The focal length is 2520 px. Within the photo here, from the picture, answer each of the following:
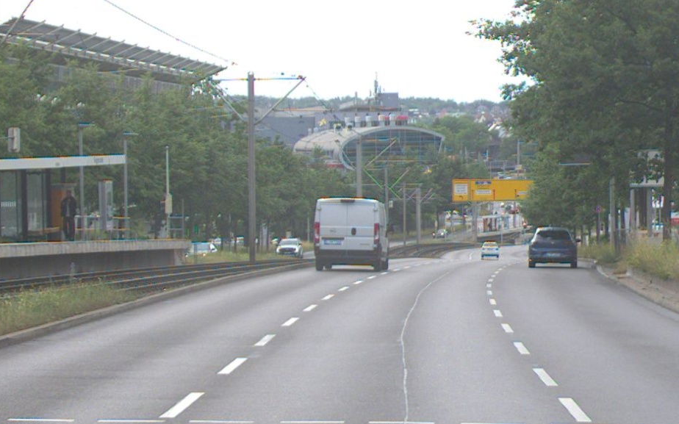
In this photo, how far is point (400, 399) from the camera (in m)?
21.9

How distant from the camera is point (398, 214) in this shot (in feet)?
251

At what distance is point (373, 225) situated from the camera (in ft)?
251

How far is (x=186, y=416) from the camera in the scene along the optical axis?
1990 cm

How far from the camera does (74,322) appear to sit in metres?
34.7

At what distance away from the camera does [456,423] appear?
19.3m

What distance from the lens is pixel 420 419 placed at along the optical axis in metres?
19.6

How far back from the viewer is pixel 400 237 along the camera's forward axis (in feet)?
251

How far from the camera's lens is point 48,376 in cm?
2444
